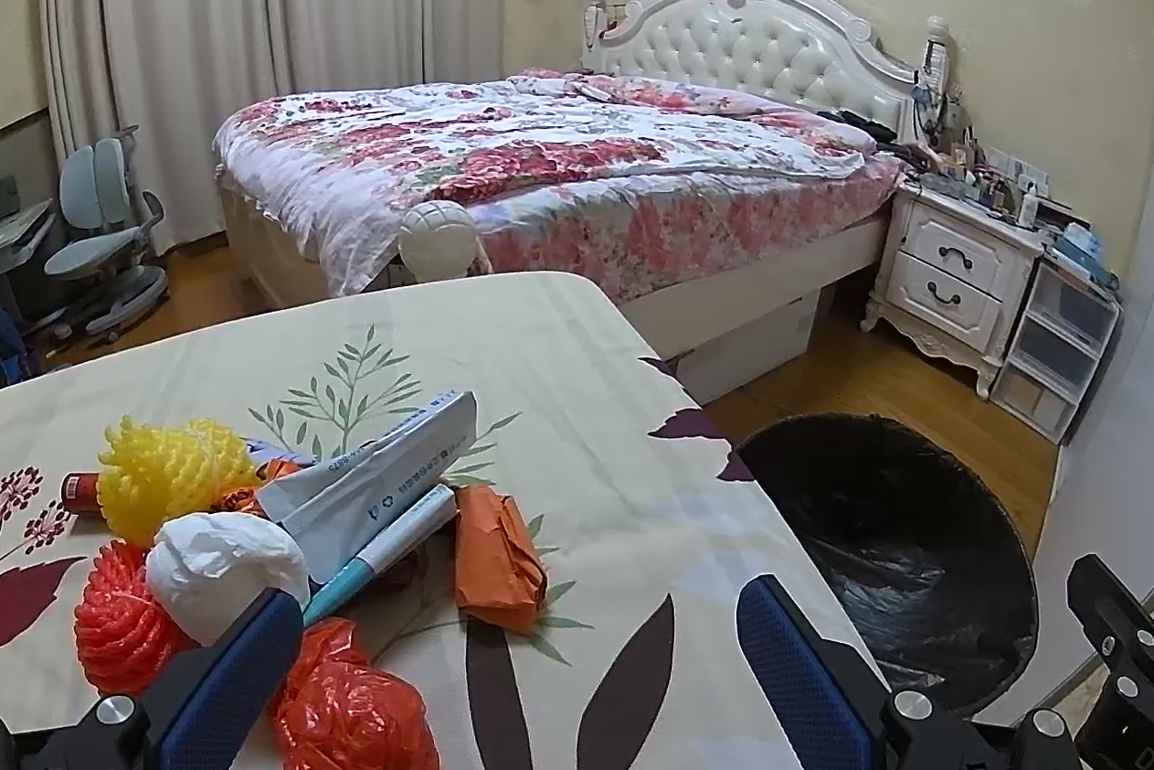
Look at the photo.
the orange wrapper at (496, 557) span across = 3.3cm
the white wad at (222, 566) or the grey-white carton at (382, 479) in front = The white wad
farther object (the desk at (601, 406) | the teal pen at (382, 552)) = The desk
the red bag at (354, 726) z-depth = 13.2cm
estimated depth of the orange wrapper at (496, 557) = 20.5cm
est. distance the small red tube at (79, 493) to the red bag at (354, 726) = 22.0cm
